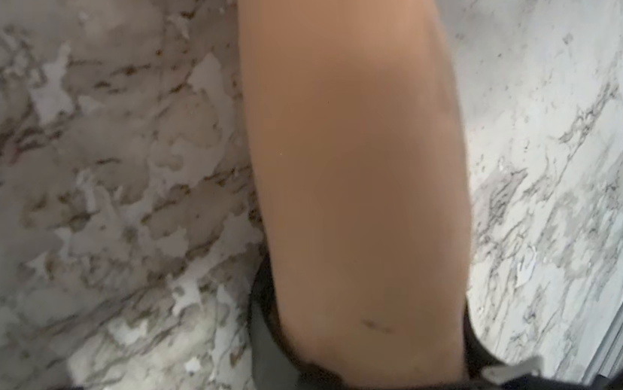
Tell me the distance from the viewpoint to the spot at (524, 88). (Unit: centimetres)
22.5 centimetres
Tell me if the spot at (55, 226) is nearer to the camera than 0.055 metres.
no
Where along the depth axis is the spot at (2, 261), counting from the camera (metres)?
0.081 metres
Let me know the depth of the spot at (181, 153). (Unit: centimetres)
10.1 centimetres
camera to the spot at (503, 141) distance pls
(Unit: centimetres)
22.0 centimetres
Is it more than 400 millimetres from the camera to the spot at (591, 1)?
no
